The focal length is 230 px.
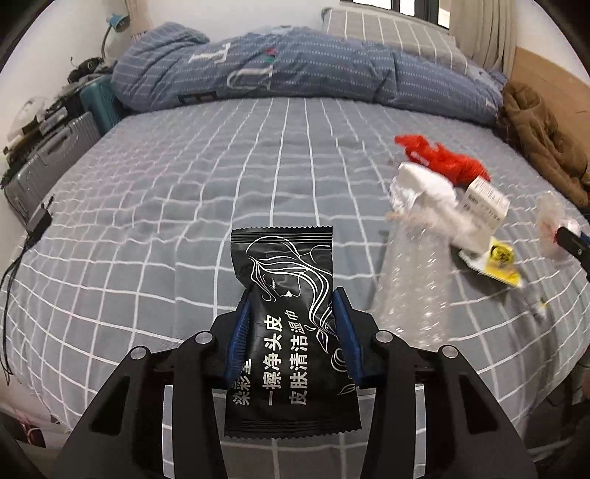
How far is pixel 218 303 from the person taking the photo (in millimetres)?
177

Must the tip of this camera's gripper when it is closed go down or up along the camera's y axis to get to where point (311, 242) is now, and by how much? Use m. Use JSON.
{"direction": "up", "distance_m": 0.034}

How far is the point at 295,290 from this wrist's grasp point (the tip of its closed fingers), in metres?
0.015

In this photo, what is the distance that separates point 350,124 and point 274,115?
19.2 cm

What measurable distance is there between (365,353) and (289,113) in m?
0.576

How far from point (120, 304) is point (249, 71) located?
71.0 centimetres

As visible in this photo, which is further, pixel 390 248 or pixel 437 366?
pixel 390 248

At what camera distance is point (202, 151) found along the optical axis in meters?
0.379

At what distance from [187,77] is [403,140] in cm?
72.9

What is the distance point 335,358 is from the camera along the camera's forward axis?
0.310 ft

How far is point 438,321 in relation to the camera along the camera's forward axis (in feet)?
0.447

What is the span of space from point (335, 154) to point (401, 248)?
23.4 centimetres

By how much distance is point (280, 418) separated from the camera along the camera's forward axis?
0.075m

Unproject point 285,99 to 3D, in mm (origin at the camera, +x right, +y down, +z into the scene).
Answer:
(-24, -447, 612)

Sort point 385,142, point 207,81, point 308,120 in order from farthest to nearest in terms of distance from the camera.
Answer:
point 207,81 → point 308,120 → point 385,142

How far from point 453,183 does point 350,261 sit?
0.796 feet

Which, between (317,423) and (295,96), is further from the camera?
(295,96)

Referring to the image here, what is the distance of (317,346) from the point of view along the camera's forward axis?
0.319 ft

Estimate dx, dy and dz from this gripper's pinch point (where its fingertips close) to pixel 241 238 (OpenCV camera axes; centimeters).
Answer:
(-3.1, -3.7, 0.3)

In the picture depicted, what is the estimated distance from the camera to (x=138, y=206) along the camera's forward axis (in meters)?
0.266

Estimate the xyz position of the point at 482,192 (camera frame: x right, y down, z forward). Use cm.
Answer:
(26.1, -6.8, 22.5)

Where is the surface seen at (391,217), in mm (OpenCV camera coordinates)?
(102, -26, 219)

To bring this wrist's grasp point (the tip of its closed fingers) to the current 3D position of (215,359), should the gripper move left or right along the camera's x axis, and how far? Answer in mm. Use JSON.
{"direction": "left", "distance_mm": 27}

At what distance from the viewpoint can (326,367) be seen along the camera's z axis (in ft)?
0.299

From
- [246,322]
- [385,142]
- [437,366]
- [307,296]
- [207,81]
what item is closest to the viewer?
[437,366]

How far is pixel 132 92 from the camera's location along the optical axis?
0.568m
